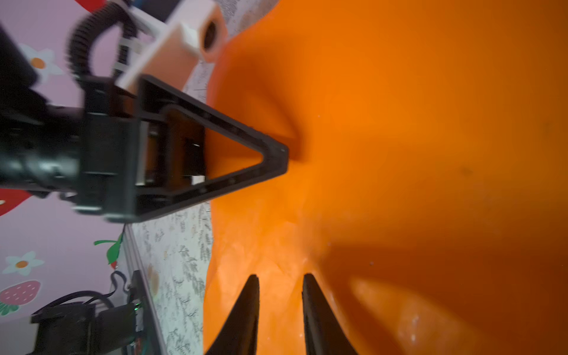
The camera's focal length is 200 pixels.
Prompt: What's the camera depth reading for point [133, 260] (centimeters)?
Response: about 49.2 cm

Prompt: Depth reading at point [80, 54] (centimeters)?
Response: about 10.2 cm

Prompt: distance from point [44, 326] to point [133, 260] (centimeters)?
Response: about 20.9 cm

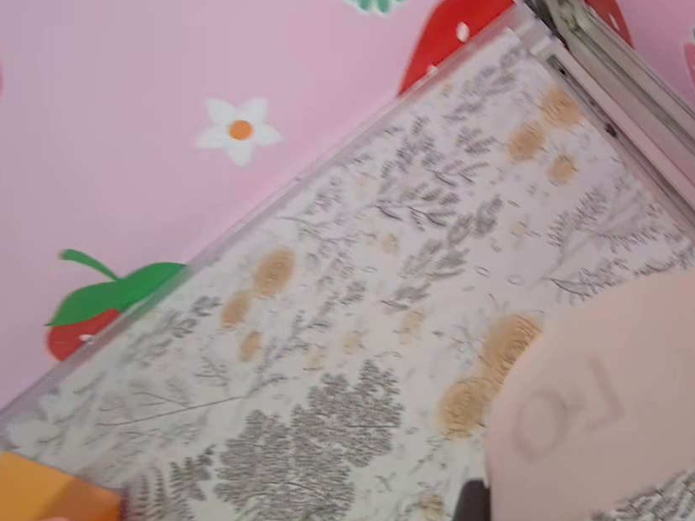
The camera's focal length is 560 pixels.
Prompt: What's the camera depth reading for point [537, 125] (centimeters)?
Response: about 37.6 cm

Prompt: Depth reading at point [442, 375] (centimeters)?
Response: about 35.0 cm

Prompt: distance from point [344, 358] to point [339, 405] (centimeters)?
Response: about 2.9 cm

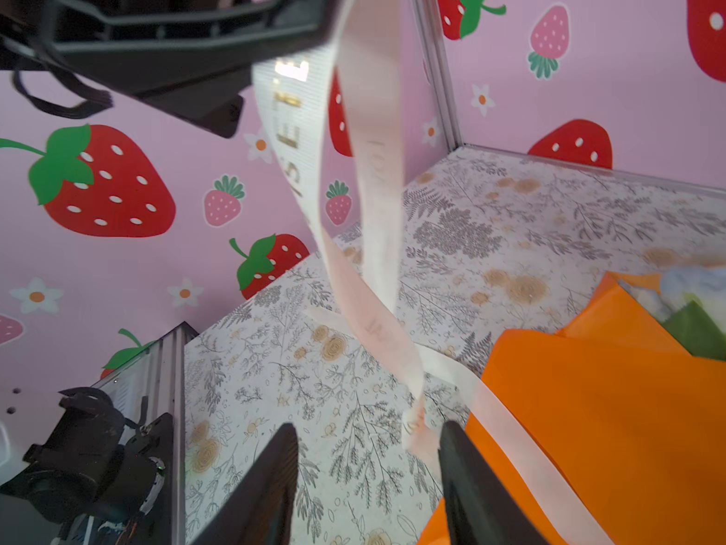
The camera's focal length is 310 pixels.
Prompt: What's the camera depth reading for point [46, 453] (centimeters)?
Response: about 30.0 cm

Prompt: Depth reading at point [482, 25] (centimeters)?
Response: about 54.4 cm

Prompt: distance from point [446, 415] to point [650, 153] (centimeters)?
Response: about 45.6 cm

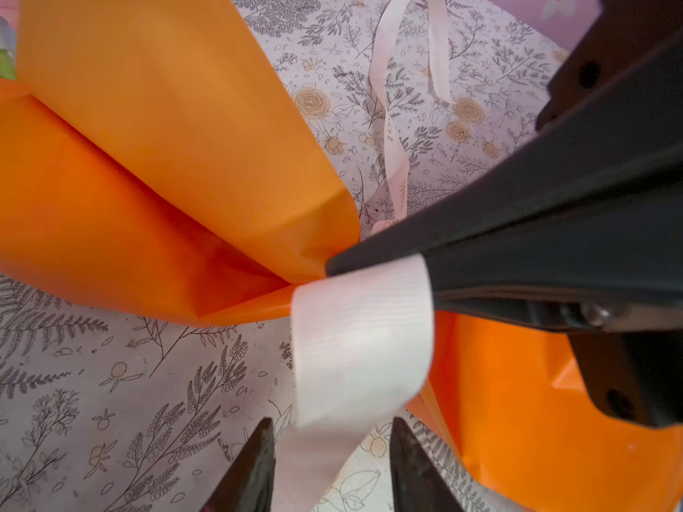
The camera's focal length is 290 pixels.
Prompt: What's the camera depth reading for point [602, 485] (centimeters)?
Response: about 11.8 cm

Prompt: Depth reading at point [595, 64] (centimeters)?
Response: about 8.1 cm

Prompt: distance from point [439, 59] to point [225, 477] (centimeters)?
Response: about 43.7 cm

